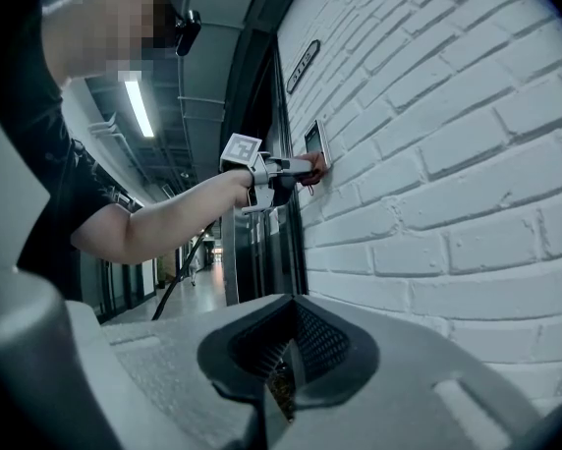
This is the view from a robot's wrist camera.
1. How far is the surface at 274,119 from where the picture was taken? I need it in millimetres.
602 mm.
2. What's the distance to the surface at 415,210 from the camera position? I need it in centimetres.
16.4 cm.
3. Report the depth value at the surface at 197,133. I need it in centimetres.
201.5 cm.
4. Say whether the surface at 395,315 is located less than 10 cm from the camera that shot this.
No.
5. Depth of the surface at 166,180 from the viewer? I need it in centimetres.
358.1 cm.
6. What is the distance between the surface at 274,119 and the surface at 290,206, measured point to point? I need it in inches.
17.9 in.
